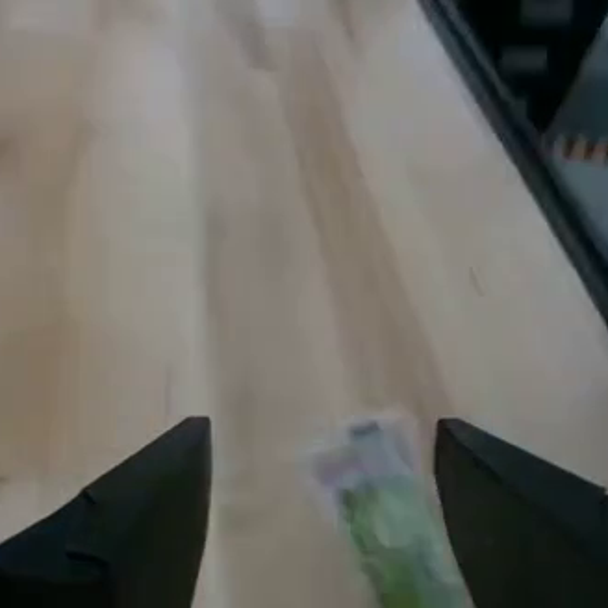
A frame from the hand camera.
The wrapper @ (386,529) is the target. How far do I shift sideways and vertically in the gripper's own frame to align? You'd move 2.0 centimeters to the right and 4.5 centimeters down.
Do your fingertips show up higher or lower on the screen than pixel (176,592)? In the picture, the fingertips appear higher than pixel (176,592).
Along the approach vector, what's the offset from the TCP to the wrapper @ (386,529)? 3.5 centimeters or so.
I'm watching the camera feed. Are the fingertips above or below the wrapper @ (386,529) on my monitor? In the picture, the fingertips are above the wrapper @ (386,529).
